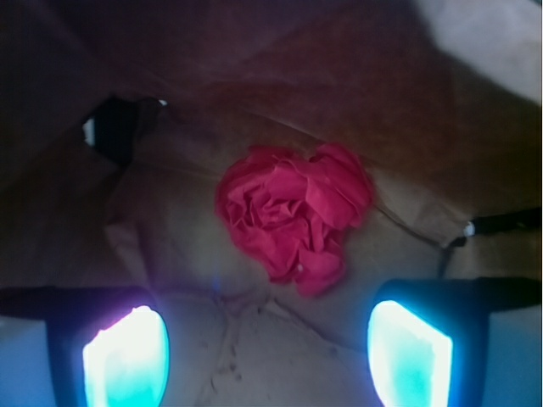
farther target (pixel (283, 264), pixel (379, 237)) ... pixel (379, 237)
depth of pixel (193, 193) ... 13.7cm
pixel (192, 315) observed depth ... 12.6cm
camera-nearest of pixel (356, 142) and pixel (131, 157) ... pixel (356, 142)
pixel (478, 177) depth ... 9.4cm
d(pixel (192, 315), pixel (356, 142)) ... 10.4cm
